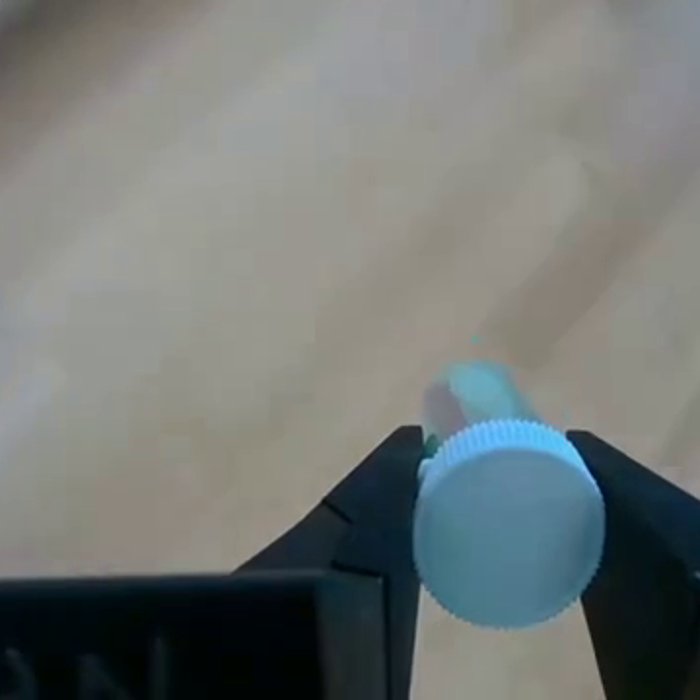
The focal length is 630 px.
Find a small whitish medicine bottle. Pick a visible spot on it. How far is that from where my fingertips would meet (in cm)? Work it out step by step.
Where the fingertips would meet: at (503, 465), depth ~ 11.0 cm
Small whitish medicine bottle: at (510, 502), depth ~ 7.9 cm
Forward = object depth - fingertip depth = 7.9 - 11.0 = -3.1 cm
Right of the fingertips ~ -0.2 cm
Down from the fingertips ~ -0.1 cm
Straight-line distance = sqrt(forward**2 + right**2 + down**2) = sqrt((-3.1)**2 + (-0.2)**2 + (-0.1)**2) = 3.1 cm
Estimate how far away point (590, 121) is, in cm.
40.9
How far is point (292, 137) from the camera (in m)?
0.356
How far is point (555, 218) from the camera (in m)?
0.396
